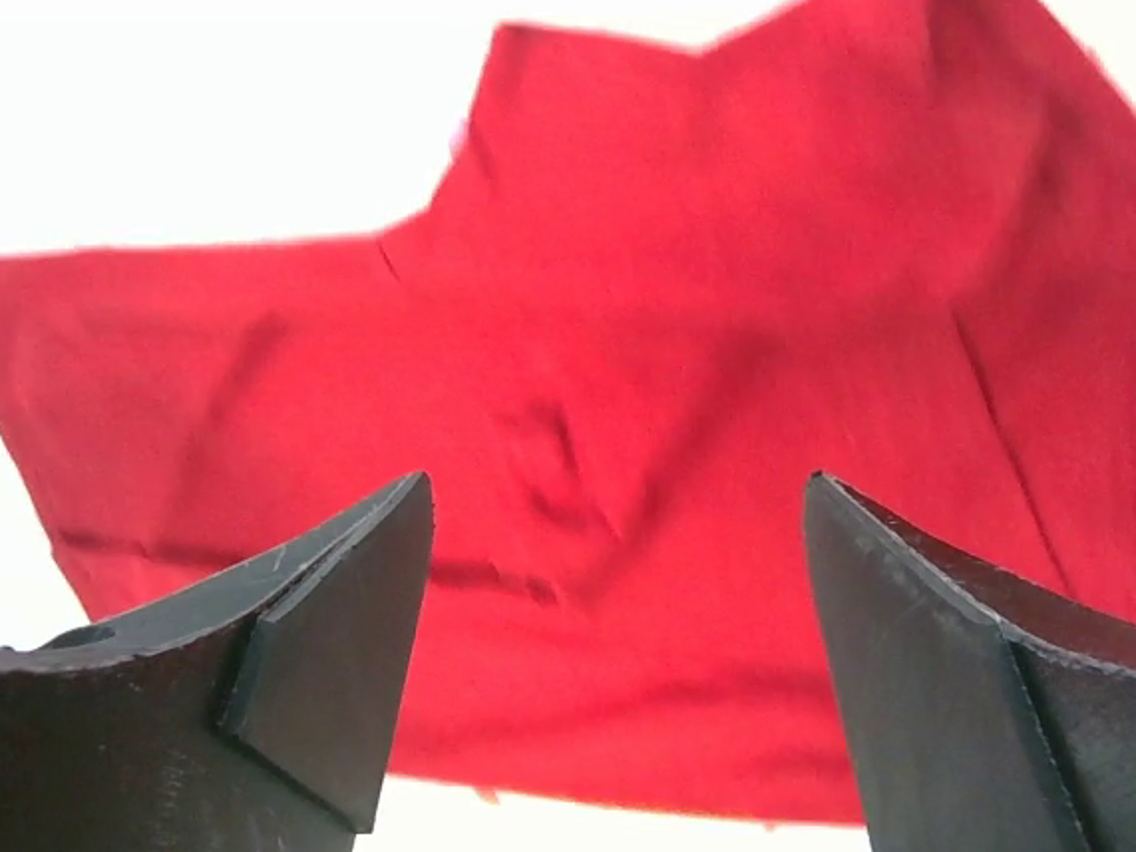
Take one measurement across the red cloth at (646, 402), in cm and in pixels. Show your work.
Real size: about 32.6 cm
Edge pixels: (492, 52), (831, 818)
Size in the image = sqrt((831 - 492)^2 + (818 - 52)^2) = 838 px
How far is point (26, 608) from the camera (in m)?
0.58
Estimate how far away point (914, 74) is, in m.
0.22
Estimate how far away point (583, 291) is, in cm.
28.8
